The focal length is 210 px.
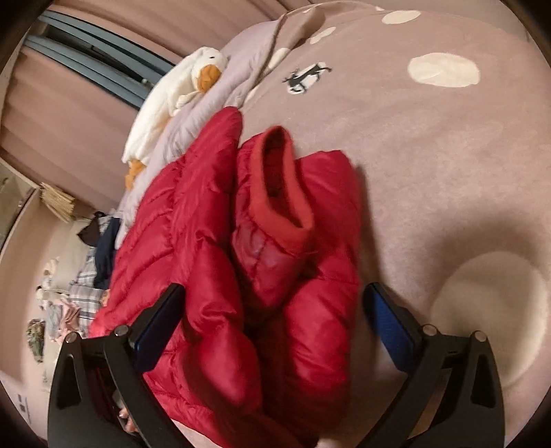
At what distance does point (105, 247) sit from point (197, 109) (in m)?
0.785

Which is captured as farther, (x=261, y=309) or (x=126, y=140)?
(x=126, y=140)

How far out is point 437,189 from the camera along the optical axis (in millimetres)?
90

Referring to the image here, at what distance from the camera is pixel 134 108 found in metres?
1.012

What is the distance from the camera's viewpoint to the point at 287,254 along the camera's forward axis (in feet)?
0.285

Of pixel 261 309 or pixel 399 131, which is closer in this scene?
pixel 261 309

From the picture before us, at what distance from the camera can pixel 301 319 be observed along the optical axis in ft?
0.288

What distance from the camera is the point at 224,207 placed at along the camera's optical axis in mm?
118

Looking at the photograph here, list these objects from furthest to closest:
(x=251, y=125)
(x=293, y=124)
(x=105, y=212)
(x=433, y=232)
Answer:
1. (x=105, y=212)
2. (x=251, y=125)
3. (x=293, y=124)
4. (x=433, y=232)

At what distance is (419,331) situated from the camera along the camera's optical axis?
61mm

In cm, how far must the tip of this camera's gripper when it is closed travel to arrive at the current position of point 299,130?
15.6

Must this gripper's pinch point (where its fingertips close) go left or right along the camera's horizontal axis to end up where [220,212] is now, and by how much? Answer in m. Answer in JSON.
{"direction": "left", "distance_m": 0.032}

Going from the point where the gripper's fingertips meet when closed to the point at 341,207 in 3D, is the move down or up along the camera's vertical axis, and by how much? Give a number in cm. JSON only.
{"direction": "up", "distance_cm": 4.6}

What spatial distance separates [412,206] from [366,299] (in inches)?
2.20

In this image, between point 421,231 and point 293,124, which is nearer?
point 421,231

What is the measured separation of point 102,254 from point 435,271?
1.134 metres

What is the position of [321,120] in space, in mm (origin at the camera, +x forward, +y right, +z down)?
(184, 44, -102)

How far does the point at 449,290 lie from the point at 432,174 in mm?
64

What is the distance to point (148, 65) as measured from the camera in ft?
2.710

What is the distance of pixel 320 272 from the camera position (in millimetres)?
93

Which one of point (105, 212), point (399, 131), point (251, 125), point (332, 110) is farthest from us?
point (105, 212)

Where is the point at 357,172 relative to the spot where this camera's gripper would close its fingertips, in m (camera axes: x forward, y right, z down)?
(0.004, 0.054, -0.073)

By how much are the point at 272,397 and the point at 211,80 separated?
773 mm

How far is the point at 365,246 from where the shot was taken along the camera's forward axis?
11.2cm

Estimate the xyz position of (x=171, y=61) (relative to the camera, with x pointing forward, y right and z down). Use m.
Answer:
(0.860, -0.626, -0.984)

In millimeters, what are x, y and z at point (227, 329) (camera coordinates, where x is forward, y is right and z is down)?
(79, -20, 43)

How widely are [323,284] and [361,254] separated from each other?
3.6cm
